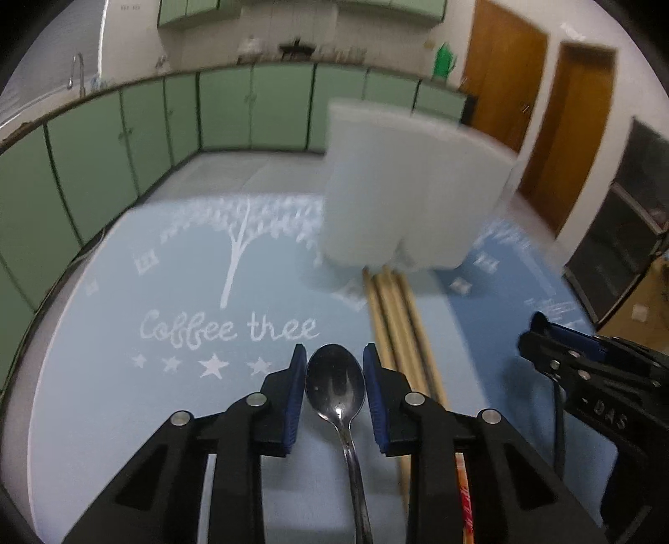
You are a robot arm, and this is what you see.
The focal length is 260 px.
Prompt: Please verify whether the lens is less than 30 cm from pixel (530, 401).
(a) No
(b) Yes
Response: b

